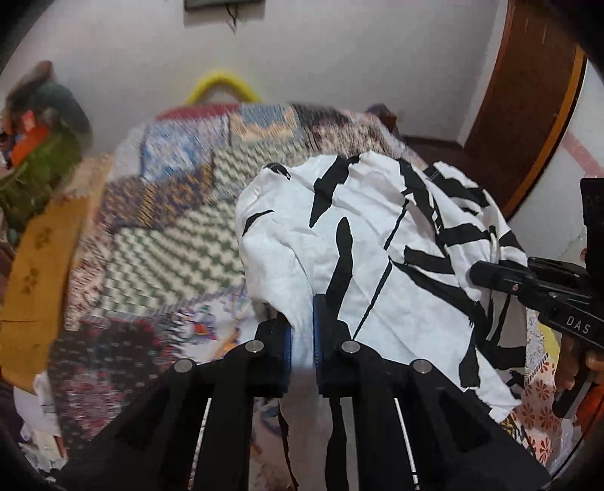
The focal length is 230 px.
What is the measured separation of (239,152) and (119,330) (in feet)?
1.257

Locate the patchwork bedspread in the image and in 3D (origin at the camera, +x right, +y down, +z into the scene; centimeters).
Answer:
[162,242], at (-24.4, -0.2, 35.0)

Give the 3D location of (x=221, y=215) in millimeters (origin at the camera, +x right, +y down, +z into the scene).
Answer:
(-124, -43, 336)

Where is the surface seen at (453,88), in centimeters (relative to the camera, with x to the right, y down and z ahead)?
(126.6, -130.5, 131.1)

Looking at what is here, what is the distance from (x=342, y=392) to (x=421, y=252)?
11.9cm

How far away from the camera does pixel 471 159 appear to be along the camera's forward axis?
1.718 m

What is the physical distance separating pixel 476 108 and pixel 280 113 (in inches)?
83.12

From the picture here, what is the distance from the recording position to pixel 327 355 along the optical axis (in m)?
0.076

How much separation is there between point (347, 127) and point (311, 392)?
1.968ft

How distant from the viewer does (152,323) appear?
217mm

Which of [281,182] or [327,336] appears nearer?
[327,336]

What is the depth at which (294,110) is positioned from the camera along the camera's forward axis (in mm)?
559

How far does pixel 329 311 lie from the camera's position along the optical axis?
0.337 ft

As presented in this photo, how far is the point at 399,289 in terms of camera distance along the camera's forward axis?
0.454 ft

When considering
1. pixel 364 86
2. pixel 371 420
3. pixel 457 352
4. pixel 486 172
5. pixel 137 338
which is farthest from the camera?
pixel 486 172

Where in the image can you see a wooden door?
[528,113]

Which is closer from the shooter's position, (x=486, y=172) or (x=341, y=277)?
(x=341, y=277)

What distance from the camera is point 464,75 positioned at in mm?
1202

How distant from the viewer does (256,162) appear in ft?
1.410
